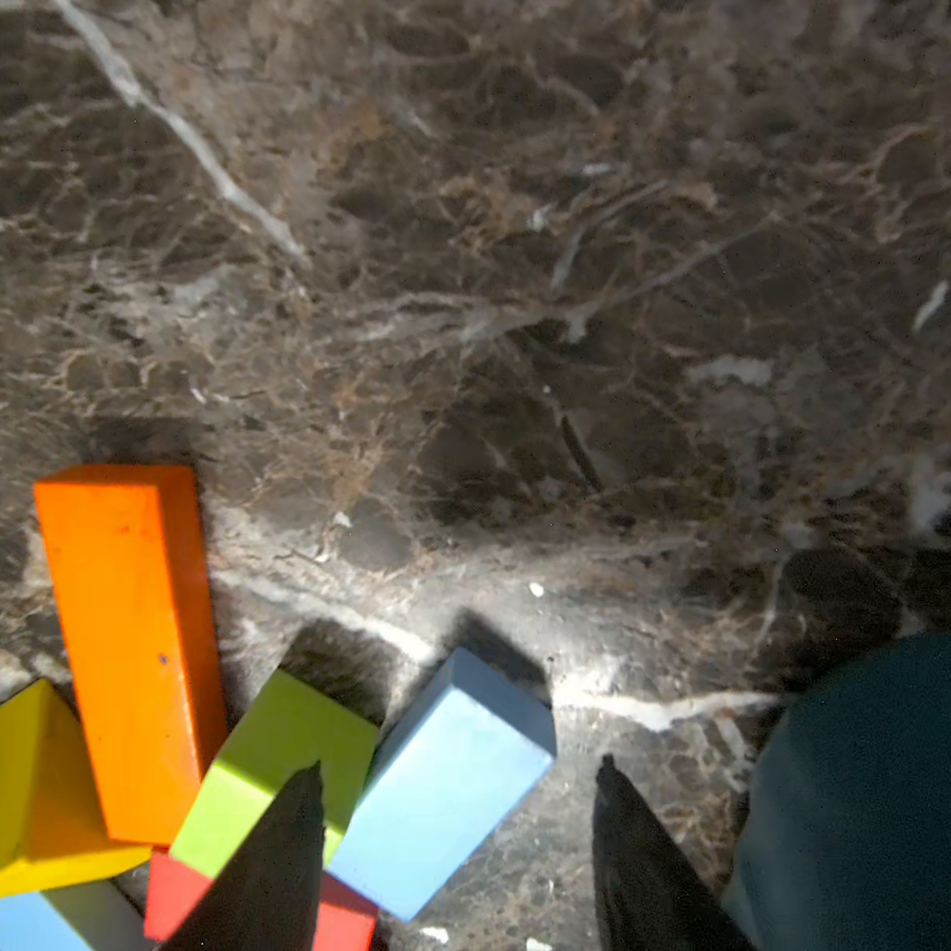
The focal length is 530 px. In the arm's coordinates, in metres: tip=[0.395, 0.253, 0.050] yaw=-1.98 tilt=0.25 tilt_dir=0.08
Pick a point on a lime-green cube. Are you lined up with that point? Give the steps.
Lime-green cube: at (275, 758)
Going straight down, the gripper lands at: (467, 719)
Error right in the image ≈ -0.040 m
Error up in the image ≈ -0.008 m
Image right, in the arm's axes = (cos(yaw), sin(yaw)) = (cos(-1.98), sin(-1.98)) = (-0.398, -0.917)
Image up, in the arm's axes = (-sin(yaw), cos(yaw)) = (0.917, -0.398)
Move = error right · image right + error up · image up = -0.040 · (-0.398, -0.917) + (-0.008) · (0.917, -0.398) = (0.009, 0.040) m
Target = tip + move = (0.395, 0.253) + (0.009, 0.040) = (0.404, 0.293) m
Distance to move = √(0.009² + 0.040²) = 0.041 m
Lined up (within 0.02 m)? 0.041 ≥ 0.02, so no
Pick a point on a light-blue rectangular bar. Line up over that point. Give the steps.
Light-blue rectangular bar: at (443, 812)
Going straight down, the gripper lands at: (467, 719)
Error right in the image ≈ -0.005 m
Error up in the image ≈ -0.024 m
Image right, in the arm's axes = (cos(yaw), sin(yaw)) = (cos(-1.98), sin(-1.98)) = (-0.398, -0.917)
Image up, in the arm's axes = (-sin(yaw), cos(yaw)) = (0.917, -0.398)
Move = error right · image right + error up · image up = -0.005 · (-0.398, -0.917) + (-0.024) · (0.917, -0.398) = (-0.020, 0.014) m
Target = tip + move = (0.395, 0.253) + (-0.020, 0.014) = (0.375, 0.267) m
Distance to move = √((-0.020)² + 0.014²) = 0.024 m
Lined up before moving (within 0.02 m)? 0.024 ≥ 0.02, so no
